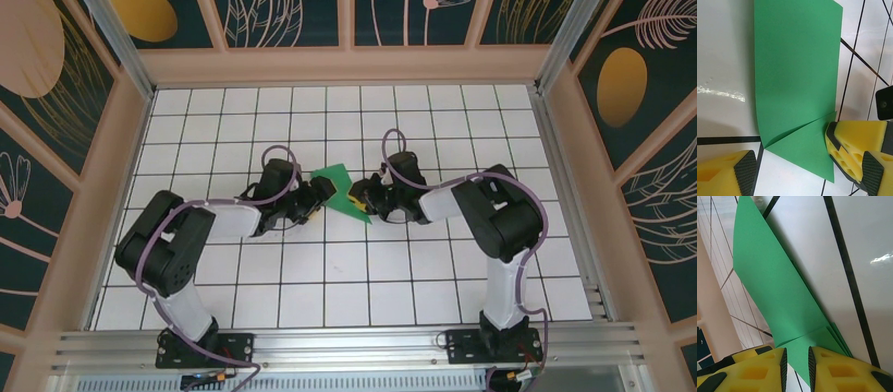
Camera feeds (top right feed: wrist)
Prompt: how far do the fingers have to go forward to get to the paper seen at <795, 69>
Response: 4.8 centimetres.

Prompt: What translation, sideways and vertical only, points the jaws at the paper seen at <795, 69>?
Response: Left 1.0 centimetres, up 3.8 centimetres.

